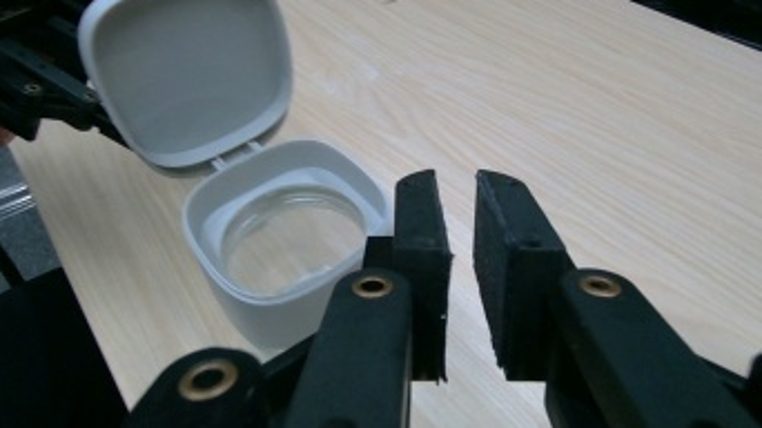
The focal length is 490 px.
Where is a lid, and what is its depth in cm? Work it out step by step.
Position in the image: (183, 32)
Edges: (103, 100), (281, 18)
Apparent span = √((281 - 103)² + (100 - 18)²) = 196 px
True span ≈ 7.4 cm
Distance from the camera = focal length · true span / apparent span = 490 · 7.4 / 196 = 18.5 cm
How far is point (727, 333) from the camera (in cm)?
27.0
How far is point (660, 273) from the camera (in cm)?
29.7
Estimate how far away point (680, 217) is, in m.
0.329
